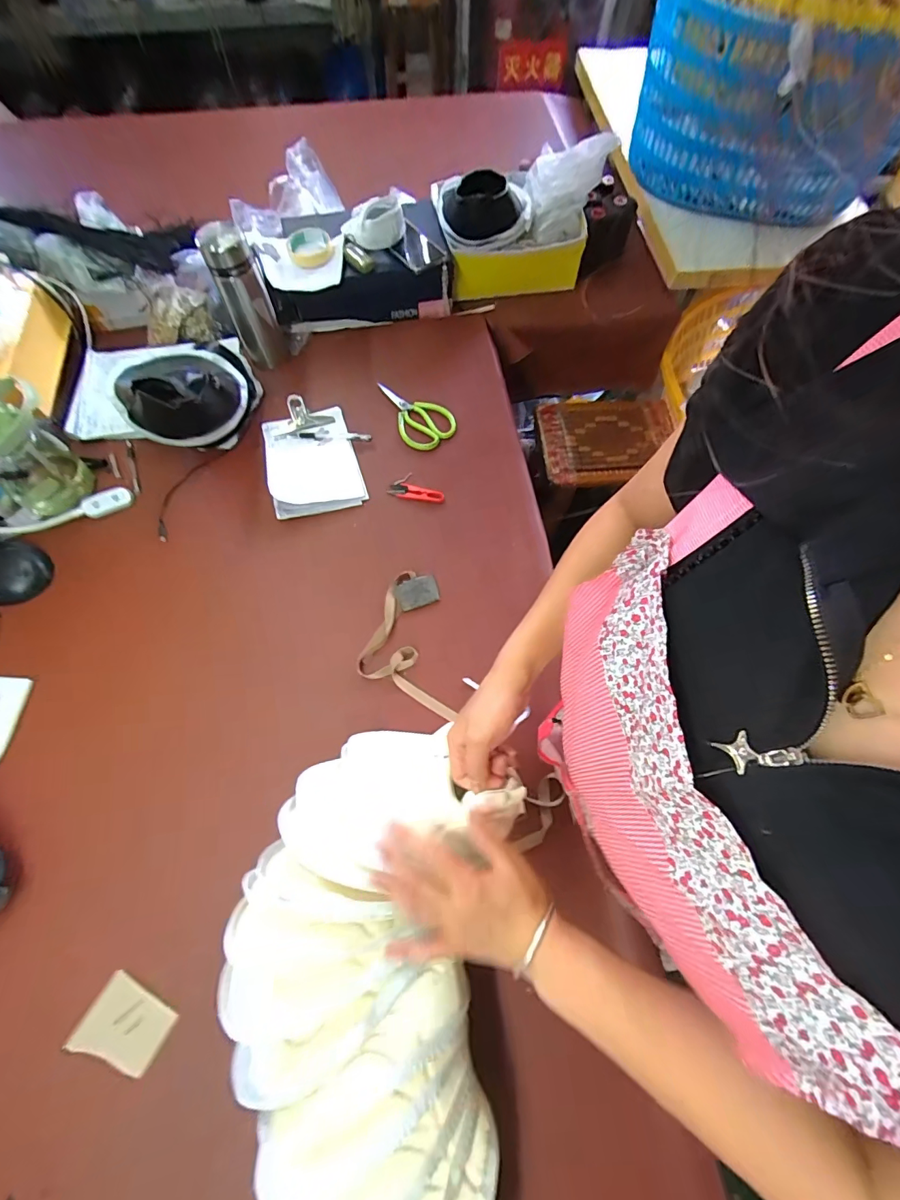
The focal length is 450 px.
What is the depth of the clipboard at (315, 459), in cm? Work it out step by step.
Edges: (294, 395), (321, 514)
Real size ≈ 22.3 cm
Size in the image = √((321 - 294)² + (514 - 395)²) = 122 px
Depth = focal length × real size / size in the image = 450 × 22.3 / 122 = 82.3 cm
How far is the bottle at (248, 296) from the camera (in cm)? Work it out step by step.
Edges: (213, 221), (276, 368)
Real size ≈ 29.8 cm
Size in the image = √((276 - 213)² + (368 - 221)²) = 160 px
Depth = focal length × real size / size in the image = 450 × 29.8 / 160 = 83.8 cm
